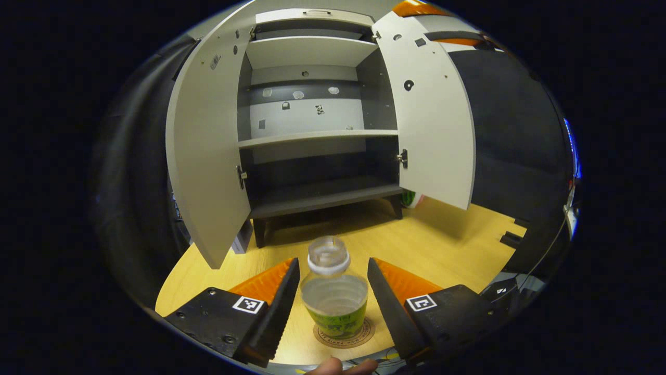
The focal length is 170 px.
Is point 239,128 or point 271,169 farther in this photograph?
point 271,169

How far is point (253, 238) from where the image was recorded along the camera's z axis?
0.496 m

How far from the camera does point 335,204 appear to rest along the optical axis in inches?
17.38

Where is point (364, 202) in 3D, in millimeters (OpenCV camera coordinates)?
(139, 62, 701)

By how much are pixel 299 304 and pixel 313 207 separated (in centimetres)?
27.3

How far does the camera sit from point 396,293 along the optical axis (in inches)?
3.18

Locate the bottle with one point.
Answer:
(334,294)

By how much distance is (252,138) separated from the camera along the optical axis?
58.7 centimetres

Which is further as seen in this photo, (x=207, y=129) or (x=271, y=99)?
(x=271, y=99)

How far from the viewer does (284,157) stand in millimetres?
611

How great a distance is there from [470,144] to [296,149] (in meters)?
0.564

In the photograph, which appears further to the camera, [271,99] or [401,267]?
[271,99]

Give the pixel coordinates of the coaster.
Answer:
(345, 342)

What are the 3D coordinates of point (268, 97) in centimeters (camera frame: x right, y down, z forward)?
(-26.5, -43.4, 54.9)

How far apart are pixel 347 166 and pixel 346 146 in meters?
0.092

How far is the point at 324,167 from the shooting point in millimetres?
656

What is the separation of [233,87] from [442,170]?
0.542 meters

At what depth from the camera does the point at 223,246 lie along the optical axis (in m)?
0.207

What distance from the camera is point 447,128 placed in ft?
0.905
